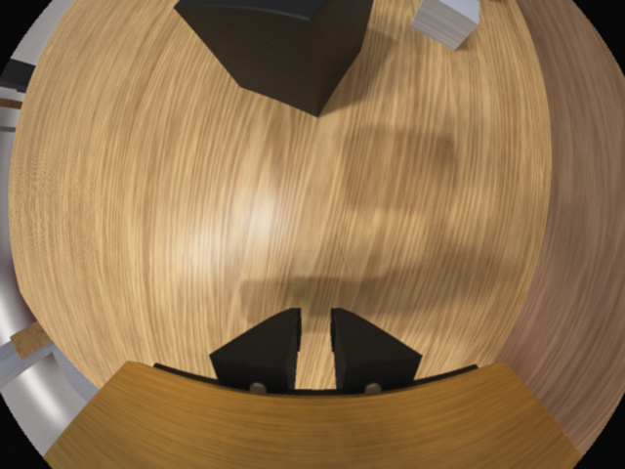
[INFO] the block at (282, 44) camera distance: 4.7 cm.
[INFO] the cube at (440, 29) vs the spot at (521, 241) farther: The spot at (521, 241).
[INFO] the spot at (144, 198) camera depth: 11.6 cm.
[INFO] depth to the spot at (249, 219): 11.5 cm.
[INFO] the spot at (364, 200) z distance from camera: 11.0 cm.
